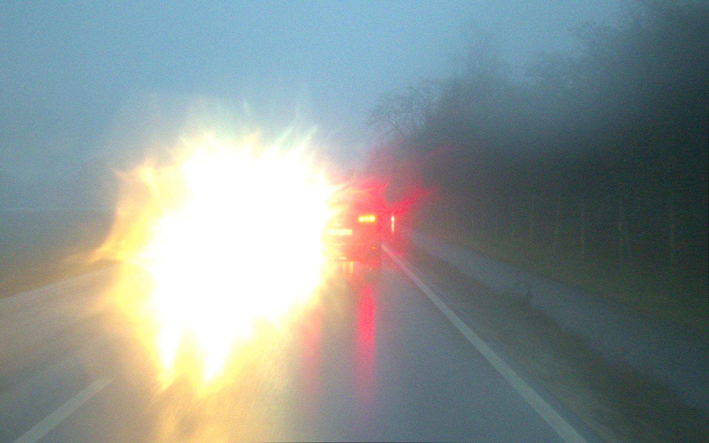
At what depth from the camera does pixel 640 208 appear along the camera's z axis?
109 ft

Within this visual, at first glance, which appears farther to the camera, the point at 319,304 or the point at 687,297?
the point at 319,304

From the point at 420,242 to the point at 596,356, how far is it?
12.0 meters

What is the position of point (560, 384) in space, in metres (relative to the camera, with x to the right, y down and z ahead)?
(1.85, 1.48, 11.22)

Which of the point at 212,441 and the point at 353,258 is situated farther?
the point at 353,258

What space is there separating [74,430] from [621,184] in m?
31.7

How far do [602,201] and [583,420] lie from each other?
3093 centimetres

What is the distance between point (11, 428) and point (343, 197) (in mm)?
16975

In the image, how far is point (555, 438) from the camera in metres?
8.61

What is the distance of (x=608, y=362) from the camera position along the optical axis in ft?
40.7

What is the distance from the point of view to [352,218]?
24.7m

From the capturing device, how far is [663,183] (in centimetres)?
3205

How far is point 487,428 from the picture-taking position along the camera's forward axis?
8.63 m

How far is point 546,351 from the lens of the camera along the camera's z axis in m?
13.5

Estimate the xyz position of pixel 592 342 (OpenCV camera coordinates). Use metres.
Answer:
(2.65, 1.37, 13.92)

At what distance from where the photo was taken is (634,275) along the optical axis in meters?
29.3

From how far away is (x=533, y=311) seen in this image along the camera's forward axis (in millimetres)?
17411

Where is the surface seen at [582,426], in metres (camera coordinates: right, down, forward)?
(1.56, 1.41, 8.58)

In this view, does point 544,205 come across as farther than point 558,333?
Yes

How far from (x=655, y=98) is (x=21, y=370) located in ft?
76.2

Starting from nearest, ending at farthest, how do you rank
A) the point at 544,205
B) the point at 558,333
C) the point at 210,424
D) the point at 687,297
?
the point at 210,424
the point at 558,333
the point at 687,297
the point at 544,205

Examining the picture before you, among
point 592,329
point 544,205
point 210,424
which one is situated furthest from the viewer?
point 544,205

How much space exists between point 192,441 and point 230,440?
238 millimetres
